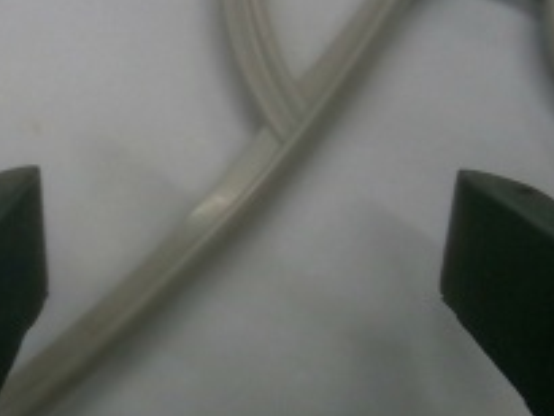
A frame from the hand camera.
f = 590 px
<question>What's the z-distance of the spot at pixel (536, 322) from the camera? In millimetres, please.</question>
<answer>About 80mm</answer>
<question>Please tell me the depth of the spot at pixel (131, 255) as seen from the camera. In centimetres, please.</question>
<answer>About 12cm</answer>
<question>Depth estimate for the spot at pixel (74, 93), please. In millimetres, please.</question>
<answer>About 121mm</answer>
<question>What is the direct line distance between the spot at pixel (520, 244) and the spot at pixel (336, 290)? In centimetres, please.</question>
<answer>About 4cm</answer>
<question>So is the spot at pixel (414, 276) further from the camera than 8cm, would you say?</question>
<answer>Yes</answer>
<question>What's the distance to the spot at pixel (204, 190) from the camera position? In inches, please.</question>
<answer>About 5in</answer>
